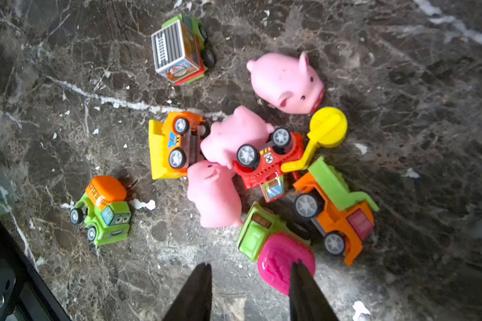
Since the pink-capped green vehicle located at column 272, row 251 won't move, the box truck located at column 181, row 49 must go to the right in the image to meet it.
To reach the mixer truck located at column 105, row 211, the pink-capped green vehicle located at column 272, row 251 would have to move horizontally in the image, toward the left.
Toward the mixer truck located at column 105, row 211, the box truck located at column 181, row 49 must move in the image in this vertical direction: down.
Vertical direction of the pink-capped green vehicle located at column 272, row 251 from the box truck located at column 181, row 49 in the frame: down
